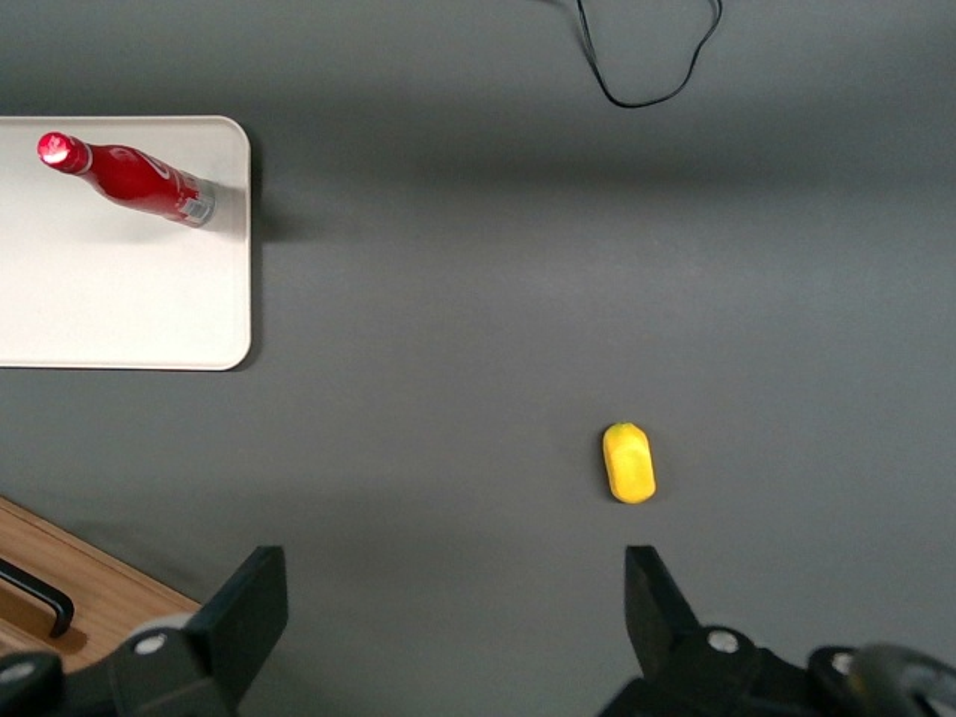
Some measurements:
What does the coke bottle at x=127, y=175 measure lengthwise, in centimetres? 17.2 cm
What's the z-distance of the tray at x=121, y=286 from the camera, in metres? 0.618 m
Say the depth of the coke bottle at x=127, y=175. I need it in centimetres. 48.0 cm
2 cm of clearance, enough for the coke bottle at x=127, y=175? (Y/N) N
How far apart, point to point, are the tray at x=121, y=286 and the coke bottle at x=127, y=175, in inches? 7.2 in
